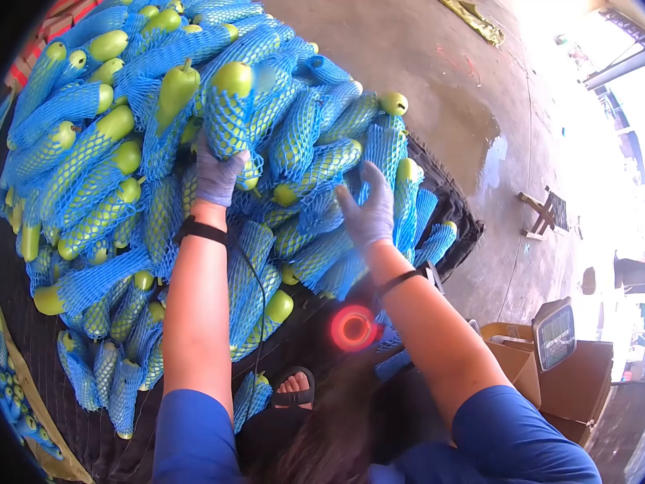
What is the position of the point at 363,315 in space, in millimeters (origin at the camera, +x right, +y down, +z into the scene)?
(101, 184, 596)

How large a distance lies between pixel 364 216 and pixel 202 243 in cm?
25.1

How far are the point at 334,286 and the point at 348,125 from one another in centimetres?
38.9

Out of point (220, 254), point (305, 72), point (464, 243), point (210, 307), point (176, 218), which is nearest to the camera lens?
point (210, 307)

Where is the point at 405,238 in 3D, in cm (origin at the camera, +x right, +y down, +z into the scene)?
(20.8, -0.9, 59.7)

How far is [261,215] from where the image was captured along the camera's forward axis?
0.506 metres

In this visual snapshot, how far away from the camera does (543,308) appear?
481 mm

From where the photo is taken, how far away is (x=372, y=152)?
53.5cm

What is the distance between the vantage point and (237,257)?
1.508 ft

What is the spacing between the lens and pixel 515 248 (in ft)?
2.865

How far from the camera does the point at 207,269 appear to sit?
330 millimetres

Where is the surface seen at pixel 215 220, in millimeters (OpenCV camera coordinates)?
(-165, -34, 356)

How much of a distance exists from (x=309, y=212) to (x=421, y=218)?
0.427 m

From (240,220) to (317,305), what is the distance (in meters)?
0.290

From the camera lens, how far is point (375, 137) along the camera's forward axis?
21.11 inches

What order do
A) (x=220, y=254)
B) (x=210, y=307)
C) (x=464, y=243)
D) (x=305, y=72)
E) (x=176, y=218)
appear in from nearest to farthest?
(x=210, y=307), (x=220, y=254), (x=176, y=218), (x=305, y=72), (x=464, y=243)

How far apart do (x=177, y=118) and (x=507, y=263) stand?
47.06 inches

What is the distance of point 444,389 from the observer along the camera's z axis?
0.249m

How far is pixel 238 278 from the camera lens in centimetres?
44.9

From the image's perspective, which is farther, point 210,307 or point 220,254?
point 220,254

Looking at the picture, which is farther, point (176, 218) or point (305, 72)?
point (305, 72)

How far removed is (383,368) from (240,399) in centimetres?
39.0

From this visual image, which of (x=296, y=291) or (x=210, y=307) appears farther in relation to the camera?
(x=296, y=291)
